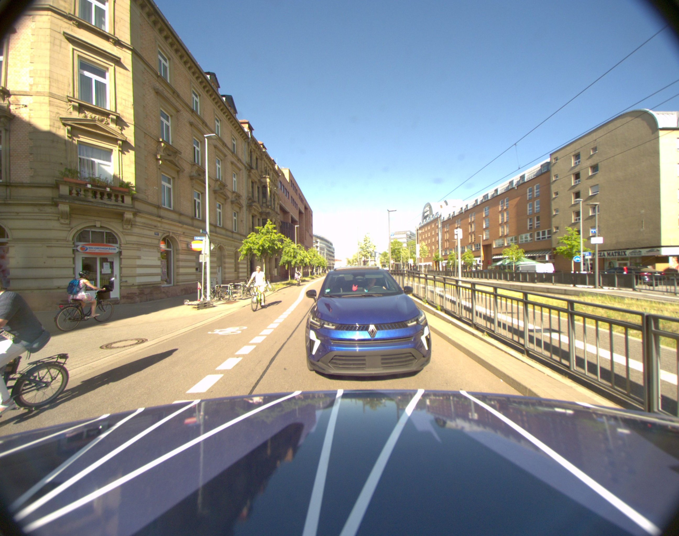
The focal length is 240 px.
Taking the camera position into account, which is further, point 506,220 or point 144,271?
point 506,220

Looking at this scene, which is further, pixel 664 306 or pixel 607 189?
pixel 607 189

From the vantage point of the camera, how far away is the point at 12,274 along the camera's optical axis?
9.76 meters

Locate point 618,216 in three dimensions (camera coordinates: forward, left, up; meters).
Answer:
(28.97, -33.70, 6.57)

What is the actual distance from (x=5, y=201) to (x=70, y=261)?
10.2ft

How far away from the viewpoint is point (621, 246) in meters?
28.7

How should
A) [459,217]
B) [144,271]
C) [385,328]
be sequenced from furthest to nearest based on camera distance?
[459,217] > [144,271] > [385,328]

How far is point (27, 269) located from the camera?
9.79 metres

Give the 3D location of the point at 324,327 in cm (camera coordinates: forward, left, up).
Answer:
(308, 21, -73)

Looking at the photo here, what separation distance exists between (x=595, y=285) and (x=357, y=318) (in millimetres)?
16573

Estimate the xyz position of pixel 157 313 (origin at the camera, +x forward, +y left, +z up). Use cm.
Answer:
(995, 764, -179)

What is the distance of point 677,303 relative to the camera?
881cm

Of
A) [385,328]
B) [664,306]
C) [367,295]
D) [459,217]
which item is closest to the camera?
[385,328]

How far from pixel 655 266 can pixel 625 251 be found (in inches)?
111

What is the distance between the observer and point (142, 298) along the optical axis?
40.0ft

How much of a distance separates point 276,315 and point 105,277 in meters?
11.7

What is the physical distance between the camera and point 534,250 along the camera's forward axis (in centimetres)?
4376

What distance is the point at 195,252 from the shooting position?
17.1 m

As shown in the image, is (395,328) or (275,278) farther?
(275,278)

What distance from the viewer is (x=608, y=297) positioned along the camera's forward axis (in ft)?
33.8

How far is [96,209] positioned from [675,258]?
168 ft

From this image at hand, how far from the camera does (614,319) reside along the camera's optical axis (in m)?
7.18

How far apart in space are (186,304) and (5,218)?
24.7 feet
